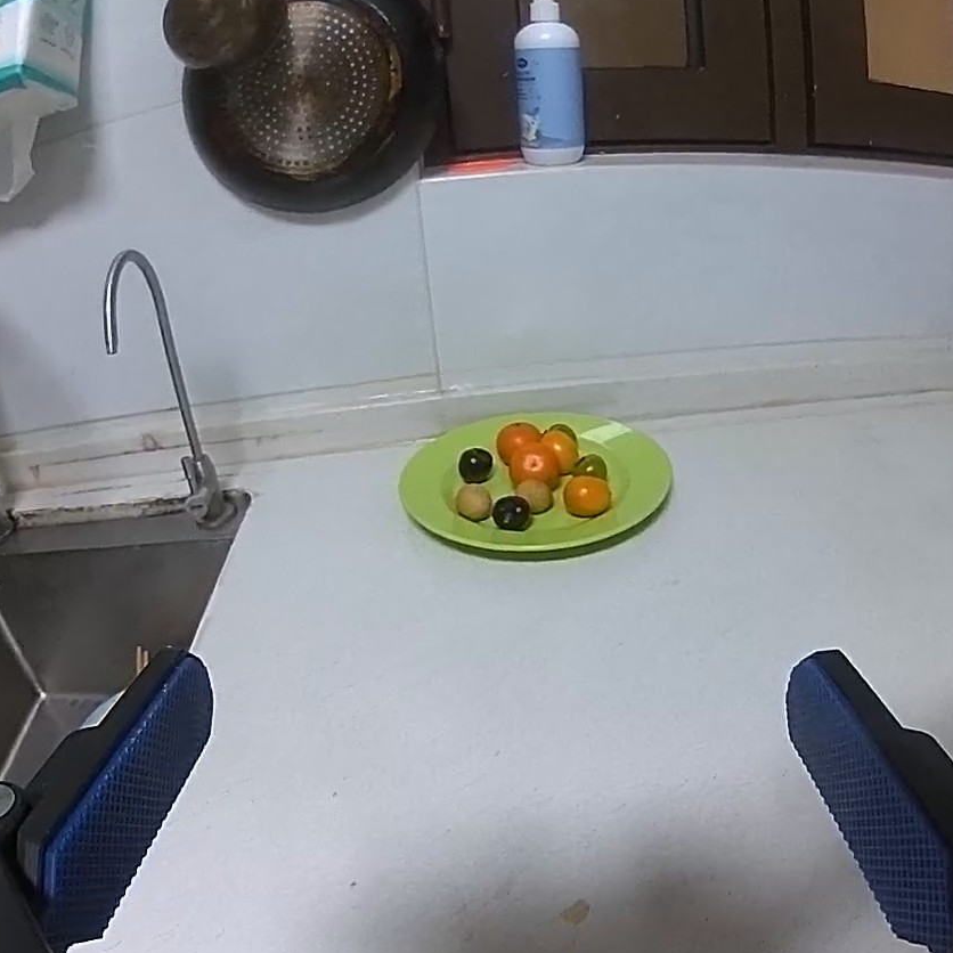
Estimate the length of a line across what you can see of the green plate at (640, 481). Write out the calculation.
Actual span ≈ 21.9 cm
Edge pixels: (398, 486), (672, 486)
Span in pixels = 672 − 398 = 274 px
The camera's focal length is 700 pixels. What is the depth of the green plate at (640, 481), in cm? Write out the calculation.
Depth = focal length × actual span ÷ span in pixels = 700 × 21.9 ÷ 274 = 55.9 cm
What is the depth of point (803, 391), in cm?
68.8
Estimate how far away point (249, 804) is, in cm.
31.6
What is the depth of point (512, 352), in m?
0.665
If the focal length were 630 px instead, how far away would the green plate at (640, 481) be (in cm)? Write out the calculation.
Depth = focal length × actual span ÷ span in pixels = 630 × 21.9 ÷ 274 = 50.4 cm
